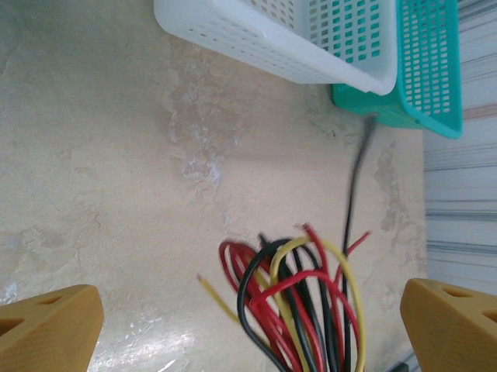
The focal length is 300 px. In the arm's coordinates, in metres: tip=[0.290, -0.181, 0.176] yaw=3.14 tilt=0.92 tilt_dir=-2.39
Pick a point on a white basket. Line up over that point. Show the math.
White basket: at (292, 39)
Going straight down, the gripper lands at: (89, 252)
Error right in the image ≈ 0.086 m
Error up in the image ≈ 0.143 m
Image right, in the arm's axes = (cos(yaw), sin(yaw)) = (cos(3.14), sin(3.14)) = (-1.000, 0.002)
Image up, in the arm's axes = (-sin(yaw), cos(yaw)) = (-0.002, -1.000)
Move = error right * image right + error up * image up = 0.086 * (-1.000, 0.002) + 0.143 * (-0.002, -1.000) = (-0.086, -0.143) m
Target = tip + move = (0.290, -0.181) + (-0.086, -0.143) = (0.204, -0.324) m
Length of the move = sqrt((-0.086)^2 + (-0.143)^2) = 0.167 m
Lined up already (within 0.02 m)? 0.167 >= 0.02, so no
